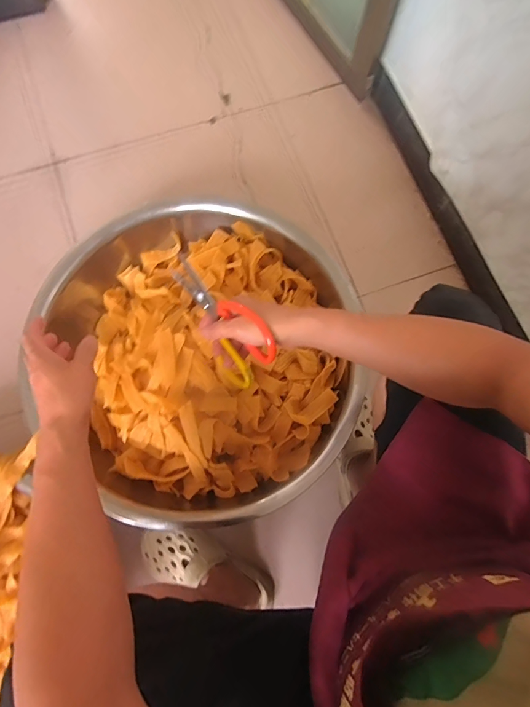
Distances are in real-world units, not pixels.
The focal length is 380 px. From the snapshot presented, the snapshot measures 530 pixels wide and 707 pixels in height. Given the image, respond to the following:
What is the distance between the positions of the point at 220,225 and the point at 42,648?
2.373 feet

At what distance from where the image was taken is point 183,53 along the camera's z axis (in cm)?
107.6

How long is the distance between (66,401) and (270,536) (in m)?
0.557

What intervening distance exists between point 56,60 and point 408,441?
4.428 ft

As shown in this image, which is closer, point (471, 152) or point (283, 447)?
point (283, 447)

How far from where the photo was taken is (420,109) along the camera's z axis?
87.8cm

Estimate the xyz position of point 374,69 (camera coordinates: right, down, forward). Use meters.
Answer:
(0.281, -0.733, 0.979)

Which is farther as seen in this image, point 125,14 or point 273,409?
point 125,14

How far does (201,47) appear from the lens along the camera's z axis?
1074 millimetres

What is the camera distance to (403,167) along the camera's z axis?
3.118ft

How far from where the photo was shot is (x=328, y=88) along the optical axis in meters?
1.022

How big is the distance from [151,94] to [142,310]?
0.730m

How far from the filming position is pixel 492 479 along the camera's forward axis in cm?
46.1

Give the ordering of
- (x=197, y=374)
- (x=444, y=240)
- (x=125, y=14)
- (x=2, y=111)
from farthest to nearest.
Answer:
(x=125, y=14) > (x=2, y=111) > (x=444, y=240) > (x=197, y=374)

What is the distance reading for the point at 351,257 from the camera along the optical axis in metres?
0.929

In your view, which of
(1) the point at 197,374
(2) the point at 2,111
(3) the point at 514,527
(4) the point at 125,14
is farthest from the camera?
(4) the point at 125,14

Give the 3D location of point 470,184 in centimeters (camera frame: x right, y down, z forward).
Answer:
(42.2, -34.9, 78.3)

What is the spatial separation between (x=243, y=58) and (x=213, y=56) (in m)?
0.084

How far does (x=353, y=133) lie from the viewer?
3.245 ft

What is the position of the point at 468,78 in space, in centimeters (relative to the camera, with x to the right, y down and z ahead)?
(37.6, -50.9, 70.3)

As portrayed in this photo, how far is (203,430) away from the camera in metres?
0.655

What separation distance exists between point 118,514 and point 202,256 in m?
0.489

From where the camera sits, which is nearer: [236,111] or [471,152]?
[471,152]
